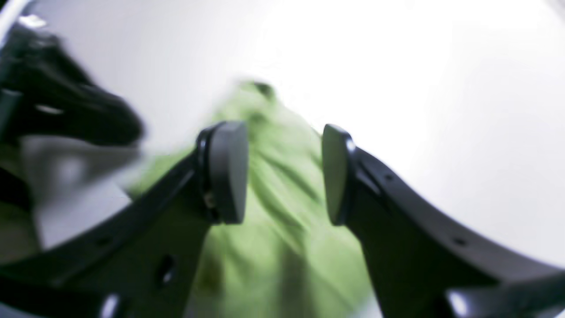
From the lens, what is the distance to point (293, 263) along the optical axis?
195 millimetres

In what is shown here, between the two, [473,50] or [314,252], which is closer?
[314,252]

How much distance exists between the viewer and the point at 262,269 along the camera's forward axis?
193 mm

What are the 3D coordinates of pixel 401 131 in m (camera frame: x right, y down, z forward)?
(0.116, -0.027, 0.237)

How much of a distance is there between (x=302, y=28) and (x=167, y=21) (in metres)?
0.165

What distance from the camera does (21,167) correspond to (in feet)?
0.757

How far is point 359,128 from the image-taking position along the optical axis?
23.9cm

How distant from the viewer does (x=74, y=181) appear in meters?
0.223

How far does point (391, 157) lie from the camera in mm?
227

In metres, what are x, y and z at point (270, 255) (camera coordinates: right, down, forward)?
(-0.010, 0.079, 0.197)

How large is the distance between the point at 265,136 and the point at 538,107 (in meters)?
0.283

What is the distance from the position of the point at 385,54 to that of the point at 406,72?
0.032m

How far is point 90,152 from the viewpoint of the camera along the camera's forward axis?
0.235m

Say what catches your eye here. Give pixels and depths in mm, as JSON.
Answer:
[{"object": "blurred T-shirt", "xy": [283, 230], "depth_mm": 204}]

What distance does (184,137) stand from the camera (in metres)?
0.236

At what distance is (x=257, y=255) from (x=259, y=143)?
0.328 ft
